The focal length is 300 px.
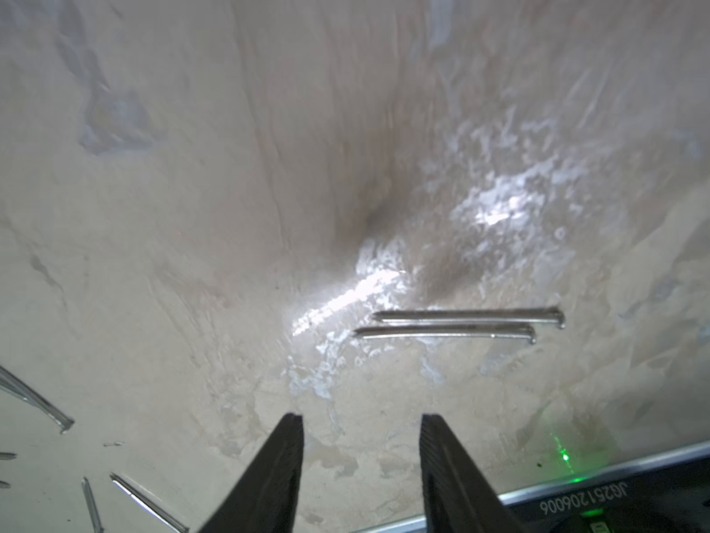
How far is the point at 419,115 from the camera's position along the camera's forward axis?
9.5cm

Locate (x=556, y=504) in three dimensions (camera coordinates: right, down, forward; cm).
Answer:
(11.4, 12.6, 16.7)

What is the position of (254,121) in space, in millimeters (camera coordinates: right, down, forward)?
(-34, -46, 102)

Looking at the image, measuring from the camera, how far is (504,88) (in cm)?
8.9

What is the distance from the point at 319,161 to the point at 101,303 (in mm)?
127

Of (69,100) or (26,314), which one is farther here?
(26,314)

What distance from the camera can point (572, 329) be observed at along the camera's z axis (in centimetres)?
12.1

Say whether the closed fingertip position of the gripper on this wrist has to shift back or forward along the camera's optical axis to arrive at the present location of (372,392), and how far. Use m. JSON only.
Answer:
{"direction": "forward", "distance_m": 0.055}

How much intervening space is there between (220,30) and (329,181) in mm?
53

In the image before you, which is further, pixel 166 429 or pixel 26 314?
pixel 166 429

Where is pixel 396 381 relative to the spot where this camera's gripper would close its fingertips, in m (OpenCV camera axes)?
(0.018, 0.002, 0.050)

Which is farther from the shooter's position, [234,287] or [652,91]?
[234,287]

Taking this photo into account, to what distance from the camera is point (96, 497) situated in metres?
0.235

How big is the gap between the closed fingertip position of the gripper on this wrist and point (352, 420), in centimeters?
7.1

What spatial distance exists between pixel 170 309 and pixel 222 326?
0.99 inches

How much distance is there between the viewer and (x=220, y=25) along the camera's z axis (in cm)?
9.1

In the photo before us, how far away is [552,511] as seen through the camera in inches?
6.57

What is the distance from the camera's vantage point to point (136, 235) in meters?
0.127

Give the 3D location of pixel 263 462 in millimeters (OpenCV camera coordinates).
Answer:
(-22, 45, 74)

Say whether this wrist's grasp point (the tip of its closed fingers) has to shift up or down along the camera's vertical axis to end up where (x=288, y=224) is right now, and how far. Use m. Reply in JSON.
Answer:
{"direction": "up", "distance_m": 0.065}

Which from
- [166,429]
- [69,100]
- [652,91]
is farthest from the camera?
[166,429]

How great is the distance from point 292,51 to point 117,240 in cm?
10.4

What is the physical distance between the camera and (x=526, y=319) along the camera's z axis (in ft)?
0.399

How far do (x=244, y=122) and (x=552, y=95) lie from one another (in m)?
0.098

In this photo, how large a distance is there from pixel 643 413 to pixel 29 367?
0.322 m

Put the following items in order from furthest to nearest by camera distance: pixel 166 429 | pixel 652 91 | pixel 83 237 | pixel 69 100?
pixel 166 429
pixel 83 237
pixel 69 100
pixel 652 91

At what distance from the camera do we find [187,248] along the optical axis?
5.01 inches
